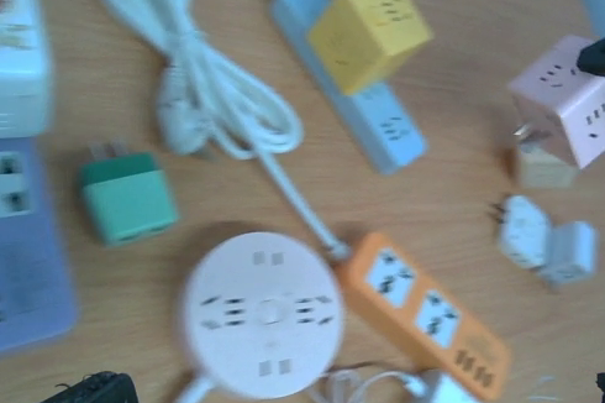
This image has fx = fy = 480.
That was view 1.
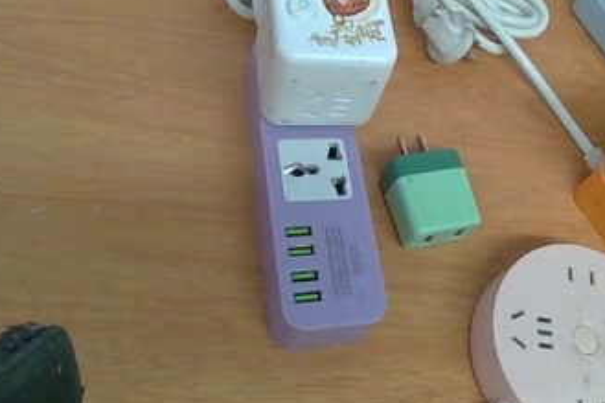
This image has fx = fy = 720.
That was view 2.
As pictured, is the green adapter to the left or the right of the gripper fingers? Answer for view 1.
left
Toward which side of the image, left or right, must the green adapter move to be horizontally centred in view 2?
left
